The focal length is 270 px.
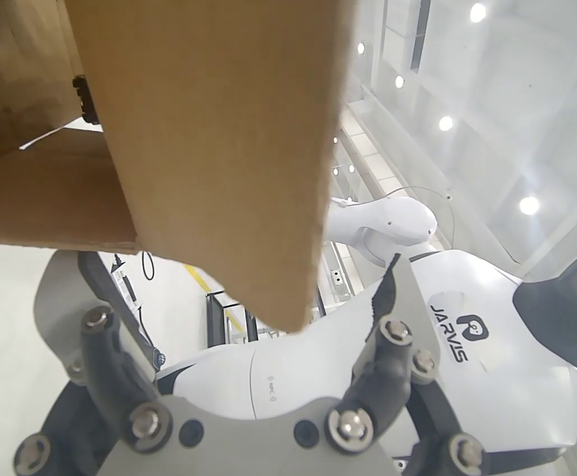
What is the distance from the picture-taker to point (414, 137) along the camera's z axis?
5.00 m

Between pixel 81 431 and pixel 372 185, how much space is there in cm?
592.4

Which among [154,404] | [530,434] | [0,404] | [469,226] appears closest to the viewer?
[154,404]

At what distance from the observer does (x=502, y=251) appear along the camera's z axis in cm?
401.4

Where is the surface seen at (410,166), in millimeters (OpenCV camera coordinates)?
(2225, -1312, 5215)

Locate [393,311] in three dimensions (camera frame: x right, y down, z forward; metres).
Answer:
(0.036, 0.026, 0.097)

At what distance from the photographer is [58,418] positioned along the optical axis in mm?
57

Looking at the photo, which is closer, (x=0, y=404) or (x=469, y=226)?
(x=0, y=404)

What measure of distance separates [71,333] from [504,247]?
16.494 feet

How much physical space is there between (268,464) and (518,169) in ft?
15.01

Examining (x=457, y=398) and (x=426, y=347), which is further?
(x=457, y=398)

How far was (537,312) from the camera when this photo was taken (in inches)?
14.31

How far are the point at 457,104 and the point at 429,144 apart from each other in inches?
32.92

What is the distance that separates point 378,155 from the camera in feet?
18.93

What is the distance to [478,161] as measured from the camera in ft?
13.25

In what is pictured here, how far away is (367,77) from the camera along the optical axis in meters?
5.70

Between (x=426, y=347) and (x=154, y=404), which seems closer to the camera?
(x=154, y=404)

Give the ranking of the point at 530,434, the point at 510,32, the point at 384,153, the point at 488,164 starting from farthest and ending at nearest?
the point at 384,153
the point at 488,164
the point at 510,32
the point at 530,434

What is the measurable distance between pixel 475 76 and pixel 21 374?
488.2cm

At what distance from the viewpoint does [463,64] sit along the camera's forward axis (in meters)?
3.73

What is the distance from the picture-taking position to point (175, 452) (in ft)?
0.16

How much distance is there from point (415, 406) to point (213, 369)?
524 millimetres

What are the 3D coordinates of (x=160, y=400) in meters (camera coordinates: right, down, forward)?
(-0.029, 0.038, 0.057)
